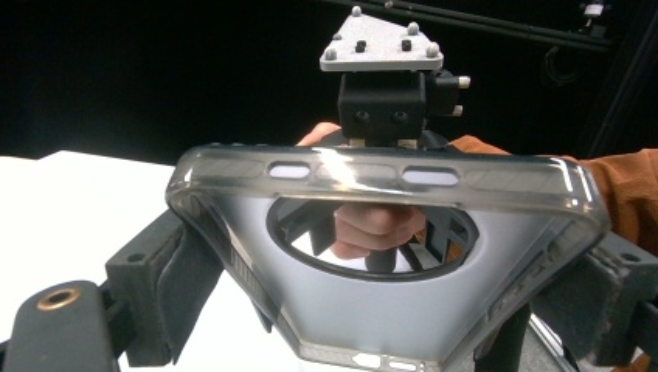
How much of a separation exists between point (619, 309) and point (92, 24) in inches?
50.67

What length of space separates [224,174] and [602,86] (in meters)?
1.00

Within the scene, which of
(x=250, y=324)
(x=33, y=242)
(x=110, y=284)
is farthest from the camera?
(x=33, y=242)

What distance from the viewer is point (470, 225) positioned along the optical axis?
65 mm

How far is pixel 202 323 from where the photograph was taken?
0.25 meters

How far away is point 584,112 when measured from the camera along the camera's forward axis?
86.8 cm

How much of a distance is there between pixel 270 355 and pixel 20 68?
1.32 m

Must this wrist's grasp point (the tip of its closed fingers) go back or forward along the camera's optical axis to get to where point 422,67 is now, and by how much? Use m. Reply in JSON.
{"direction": "forward", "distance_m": 0.041}

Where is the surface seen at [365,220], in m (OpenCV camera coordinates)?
(0.022, 0.021, 0.209)

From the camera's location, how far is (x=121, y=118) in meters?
1.08

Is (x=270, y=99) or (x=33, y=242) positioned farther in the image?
(x=270, y=99)

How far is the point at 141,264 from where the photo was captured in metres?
0.06

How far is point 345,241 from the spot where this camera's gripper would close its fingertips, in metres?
0.12

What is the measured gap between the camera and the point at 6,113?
1.10 metres

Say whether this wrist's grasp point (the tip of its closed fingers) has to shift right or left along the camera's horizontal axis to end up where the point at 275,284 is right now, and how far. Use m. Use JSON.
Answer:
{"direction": "left", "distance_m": 0.024}

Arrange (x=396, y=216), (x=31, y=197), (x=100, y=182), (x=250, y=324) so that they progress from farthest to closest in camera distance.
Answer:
1. (x=100, y=182)
2. (x=31, y=197)
3. (x=250, y=324)
4. (x=396, y=216)

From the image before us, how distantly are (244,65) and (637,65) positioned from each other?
0.96 meters

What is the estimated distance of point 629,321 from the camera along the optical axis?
0.207 ft

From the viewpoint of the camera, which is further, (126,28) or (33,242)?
(126,28)

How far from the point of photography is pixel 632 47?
0.71 meters

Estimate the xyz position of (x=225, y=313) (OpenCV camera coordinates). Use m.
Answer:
(-0.081, 0.100, 0.262)

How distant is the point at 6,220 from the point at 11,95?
107.6cm

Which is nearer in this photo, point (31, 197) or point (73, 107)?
point (31, 197)

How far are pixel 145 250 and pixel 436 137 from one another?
17.2 cm

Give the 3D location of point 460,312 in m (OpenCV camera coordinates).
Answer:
(0.033, 0.032, 0.084)

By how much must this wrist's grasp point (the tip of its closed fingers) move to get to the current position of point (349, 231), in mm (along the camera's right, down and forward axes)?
(4, 23, 110)

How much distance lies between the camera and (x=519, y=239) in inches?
2.54
